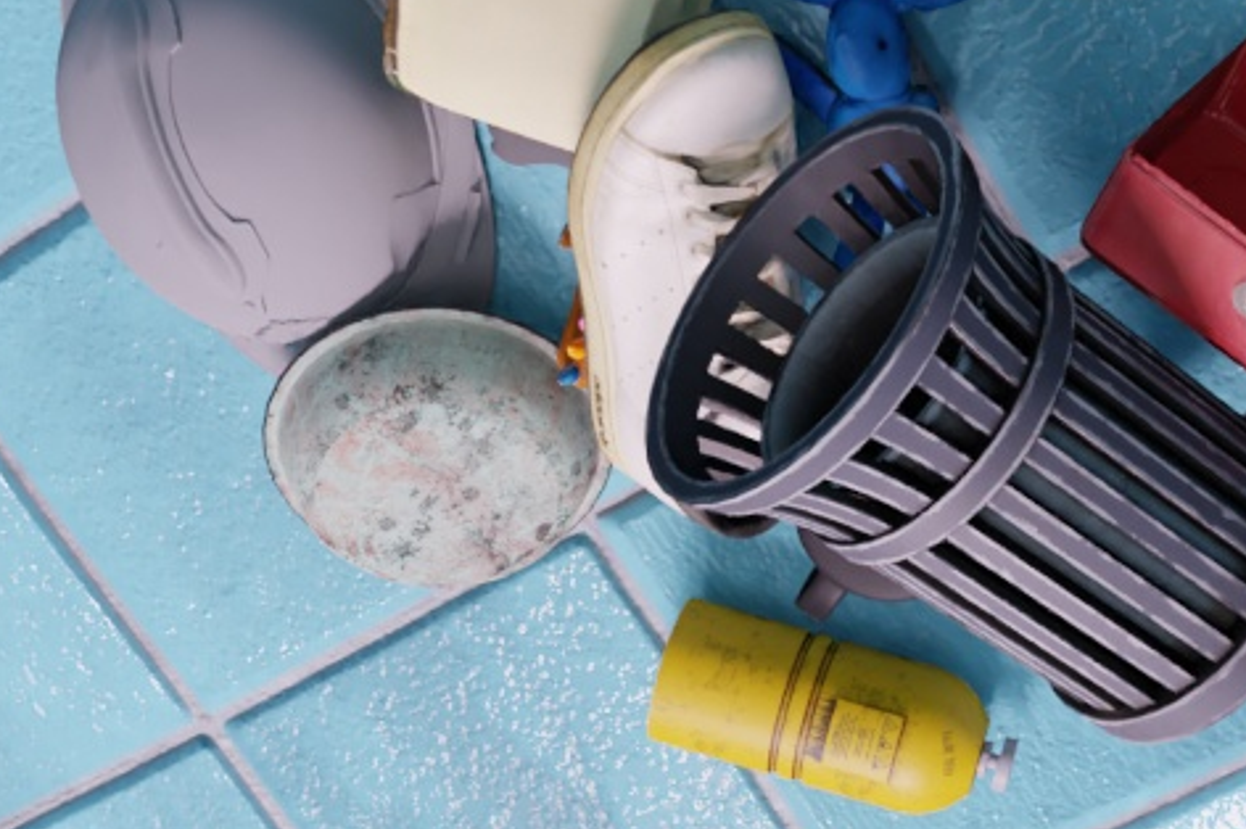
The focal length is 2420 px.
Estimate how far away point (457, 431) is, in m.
1.070
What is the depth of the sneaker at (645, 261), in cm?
98.2
